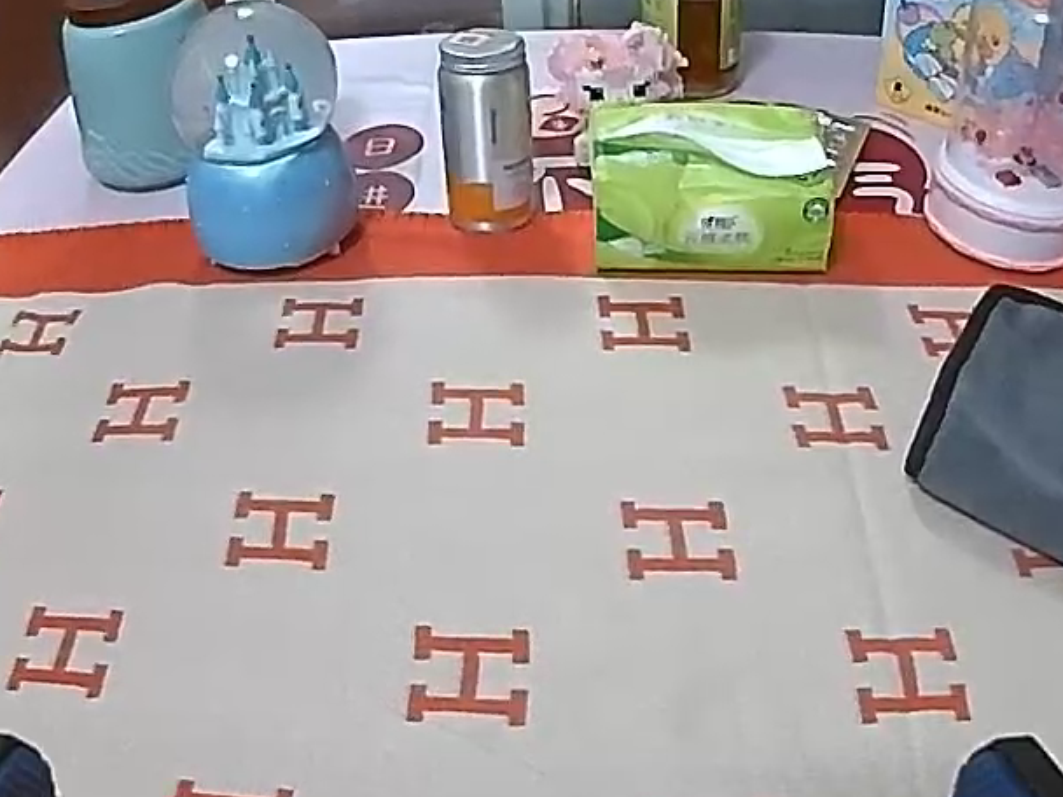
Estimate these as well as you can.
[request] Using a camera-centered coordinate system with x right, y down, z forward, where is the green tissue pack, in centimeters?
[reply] (11.1, -13.8, 56.1)
